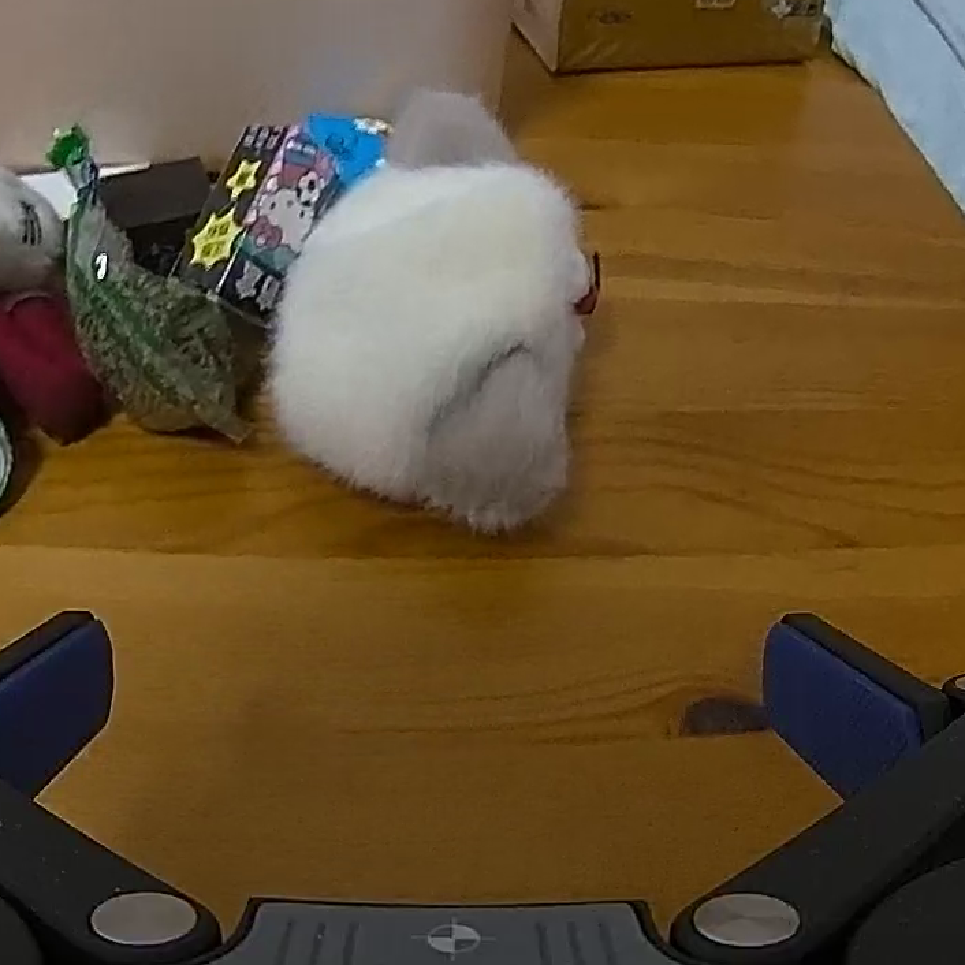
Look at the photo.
A card covers exactly one half of the image, right or left. Which half must it be if the part of the small cartoon-printed box located at x=291, y=219 is hidden?

Left

In a left-right mirrored copy of this photo, which side shows the small cartoon-printed box located at x=291, y=219, right or left?

Right

